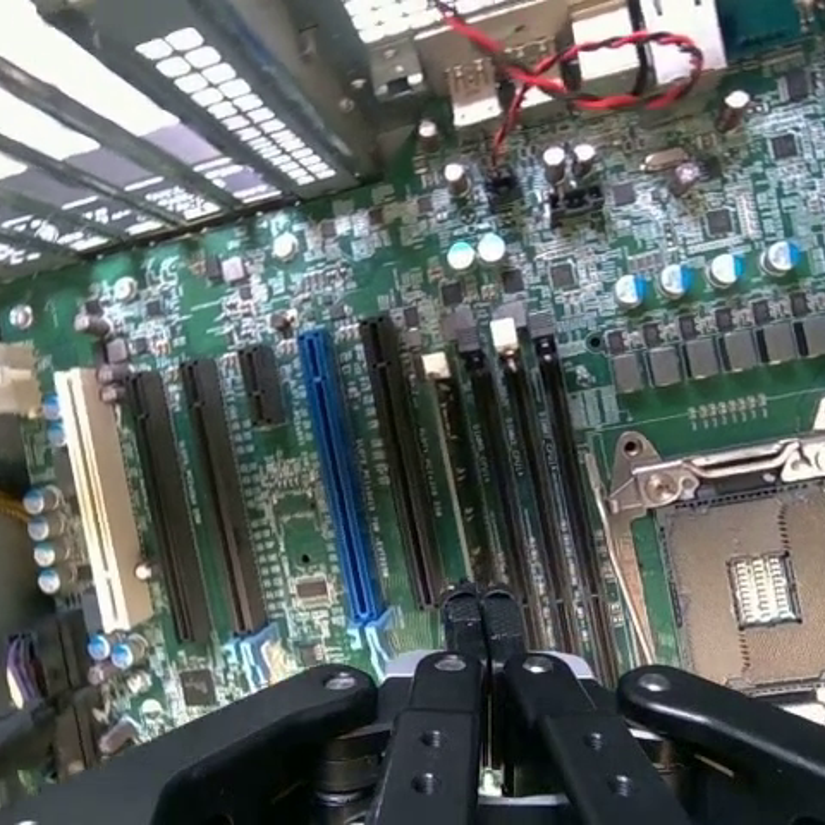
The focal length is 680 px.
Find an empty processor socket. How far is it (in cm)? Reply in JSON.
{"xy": [762, 593], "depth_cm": 19.2}
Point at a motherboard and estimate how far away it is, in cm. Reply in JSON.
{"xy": [684, 258], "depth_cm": 19.4}
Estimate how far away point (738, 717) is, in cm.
9.3
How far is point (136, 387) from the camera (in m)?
0.218
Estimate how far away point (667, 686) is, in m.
0.102
